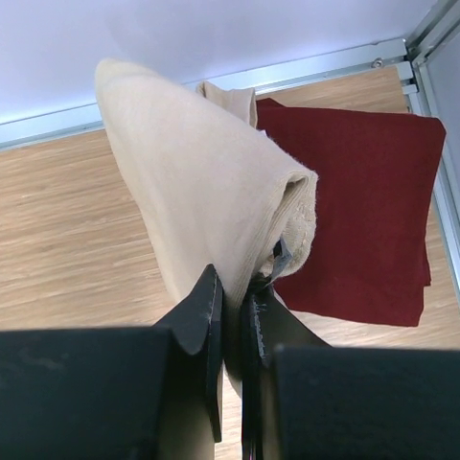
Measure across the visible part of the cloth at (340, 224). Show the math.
Physical size ≈ 20.8 cm
Endpoints: (331, 317), (352, 112)
Apparent size = √((352 − 331)² + (317 − 112)²) = 206 px
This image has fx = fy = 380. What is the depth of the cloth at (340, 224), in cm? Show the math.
Distance = focal length × physical size ÷ apparent size = 380 × 20.8 ÷ 206 = 38.4 cm
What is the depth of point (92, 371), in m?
0.032
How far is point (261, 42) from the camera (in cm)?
40.5
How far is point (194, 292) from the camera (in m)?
0.112
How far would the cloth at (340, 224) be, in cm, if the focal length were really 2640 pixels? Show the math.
Distance = focal length × physical size ÷ apparent size = 2640 × 20.8 ÷ 206 = 266.6 cm
